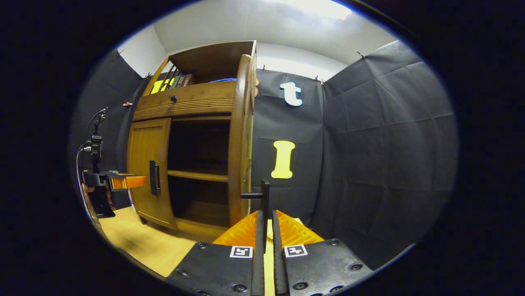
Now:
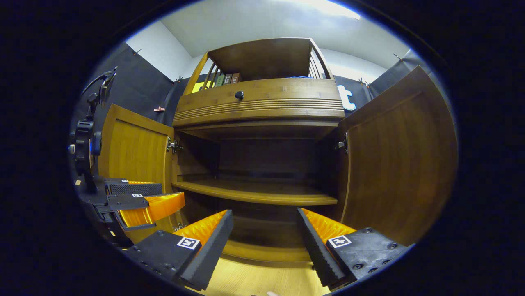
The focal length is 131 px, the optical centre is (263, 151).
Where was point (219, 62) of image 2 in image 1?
[178, 64]
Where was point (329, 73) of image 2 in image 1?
[247, 75]
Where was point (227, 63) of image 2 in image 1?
[184, 65]
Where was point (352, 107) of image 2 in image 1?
[299, 102]
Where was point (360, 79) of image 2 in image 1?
[316, 77]
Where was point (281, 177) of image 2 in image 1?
[217, 164]
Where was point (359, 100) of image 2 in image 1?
[309, 96]
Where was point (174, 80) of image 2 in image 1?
[143, 77]
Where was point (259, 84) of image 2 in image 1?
[190, 88]
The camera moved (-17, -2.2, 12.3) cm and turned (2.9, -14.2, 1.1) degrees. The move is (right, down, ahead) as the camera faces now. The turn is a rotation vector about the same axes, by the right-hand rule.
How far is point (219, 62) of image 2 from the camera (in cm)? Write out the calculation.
Same point in image 1: (178, 64)
Lens distortion: too large to triangulate
Estimated depth ≈ 60.1 cm
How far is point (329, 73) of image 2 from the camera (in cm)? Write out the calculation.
Same point in image 1: (247, 75)
Lens distortion: too large to triangulate
Estimated depth ≈ 31.5 cm
